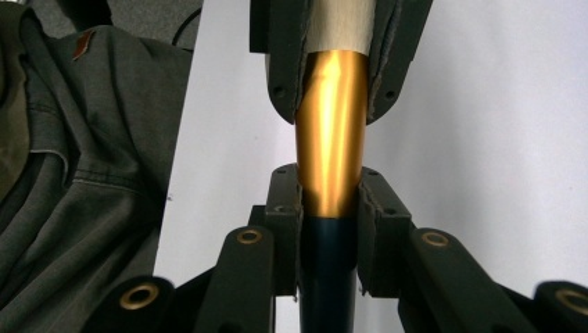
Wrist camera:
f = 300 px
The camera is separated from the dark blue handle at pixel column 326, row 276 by 82 mm.
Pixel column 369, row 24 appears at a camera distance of 73 mm.
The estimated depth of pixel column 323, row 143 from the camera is 76 mm.
